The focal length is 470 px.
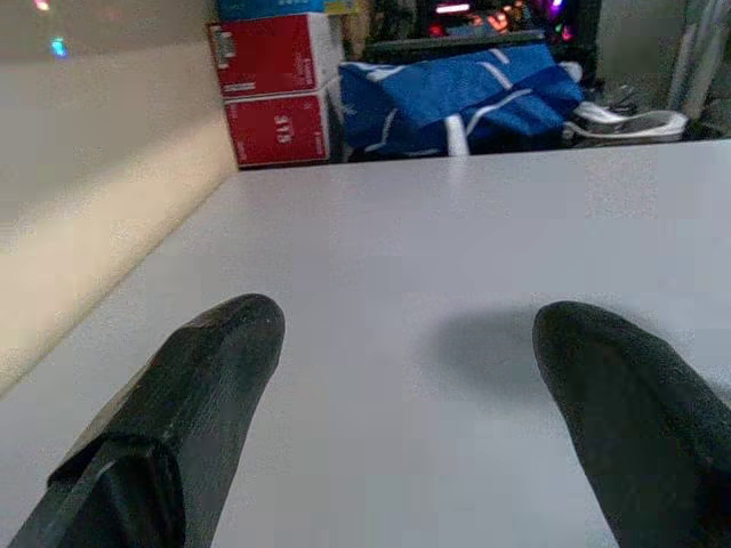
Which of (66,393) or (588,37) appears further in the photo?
(588,37)

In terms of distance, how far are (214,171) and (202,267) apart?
282mm

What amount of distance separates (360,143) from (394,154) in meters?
0.07

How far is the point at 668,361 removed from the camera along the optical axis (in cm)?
7.0

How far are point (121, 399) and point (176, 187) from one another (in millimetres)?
563

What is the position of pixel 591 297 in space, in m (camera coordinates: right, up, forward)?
(0.164, -0.017, 0.348)

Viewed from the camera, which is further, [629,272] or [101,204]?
[101,204]

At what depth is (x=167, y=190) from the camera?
0.55m

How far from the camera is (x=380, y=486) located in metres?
0.22

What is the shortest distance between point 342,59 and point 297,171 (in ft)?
1.24

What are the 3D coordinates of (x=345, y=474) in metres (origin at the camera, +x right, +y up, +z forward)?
(-0.013, -0.100, 0.232)

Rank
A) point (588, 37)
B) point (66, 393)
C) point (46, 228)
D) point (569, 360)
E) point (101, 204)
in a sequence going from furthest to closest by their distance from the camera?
point (588, 37), point (101, 204), point (46, 228), point (66, 393), point (569, 360)

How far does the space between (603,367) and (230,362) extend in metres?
0.06

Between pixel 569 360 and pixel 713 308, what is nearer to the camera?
pixel 569 360

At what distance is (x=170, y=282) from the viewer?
0.43m

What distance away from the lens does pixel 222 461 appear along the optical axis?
0.07 m

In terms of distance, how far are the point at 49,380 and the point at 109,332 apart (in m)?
0.06

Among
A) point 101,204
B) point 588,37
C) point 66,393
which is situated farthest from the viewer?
point 588,37

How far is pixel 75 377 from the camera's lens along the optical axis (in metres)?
0.32

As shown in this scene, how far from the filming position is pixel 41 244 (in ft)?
1.18

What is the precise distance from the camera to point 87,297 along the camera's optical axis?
403 millimetres

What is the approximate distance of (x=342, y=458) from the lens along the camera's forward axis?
0.24 metres

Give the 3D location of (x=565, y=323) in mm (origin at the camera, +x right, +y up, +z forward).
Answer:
(38, -10, 90)
